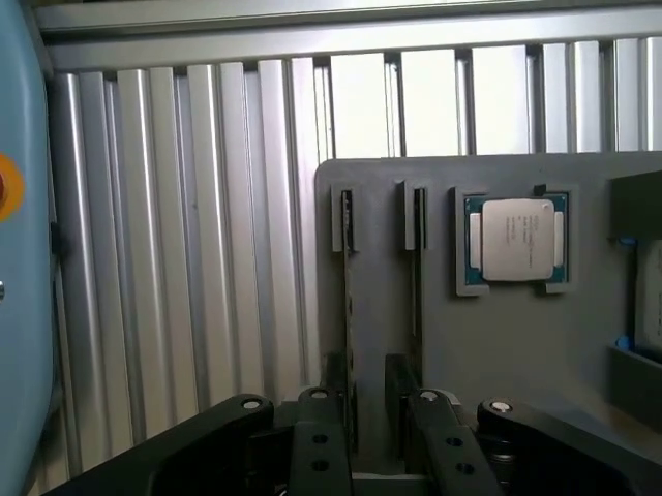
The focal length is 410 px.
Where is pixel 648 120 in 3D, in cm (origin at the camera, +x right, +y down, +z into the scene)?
(18.0, -7.5, 22.8)

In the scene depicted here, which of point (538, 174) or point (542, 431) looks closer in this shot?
point (542, 431)

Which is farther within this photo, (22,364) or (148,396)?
(148,396)

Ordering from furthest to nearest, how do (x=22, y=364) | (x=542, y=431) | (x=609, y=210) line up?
(x=609, y=210) > (x=22, y=364) > (x=542, y=431)

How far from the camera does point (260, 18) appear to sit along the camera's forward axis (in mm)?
227

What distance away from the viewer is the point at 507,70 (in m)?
0.227

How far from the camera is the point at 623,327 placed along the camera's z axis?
0.738ft

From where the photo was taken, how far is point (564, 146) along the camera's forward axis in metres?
0.228

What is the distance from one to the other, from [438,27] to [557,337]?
0.186m

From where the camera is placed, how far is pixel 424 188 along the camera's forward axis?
198 millimetres

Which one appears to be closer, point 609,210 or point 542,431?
point 542,431

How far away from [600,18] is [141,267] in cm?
29.6

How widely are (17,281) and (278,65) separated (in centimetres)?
17.5

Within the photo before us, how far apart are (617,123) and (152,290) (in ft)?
0.925

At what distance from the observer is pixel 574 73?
8.95 inches

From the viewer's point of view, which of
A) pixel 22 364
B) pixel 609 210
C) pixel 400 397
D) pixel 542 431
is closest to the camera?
pixel 542 431

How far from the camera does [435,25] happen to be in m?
0.227

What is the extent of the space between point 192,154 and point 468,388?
205 millimetres

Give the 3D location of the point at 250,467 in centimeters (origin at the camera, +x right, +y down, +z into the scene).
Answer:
(-1.9, 5.1, 9.7)

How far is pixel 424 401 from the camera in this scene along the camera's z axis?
106mm

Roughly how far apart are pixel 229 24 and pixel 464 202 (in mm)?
166

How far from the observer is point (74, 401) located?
0.239 m

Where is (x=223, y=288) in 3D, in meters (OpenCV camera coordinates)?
(-0.061, 0.021, 0.235)
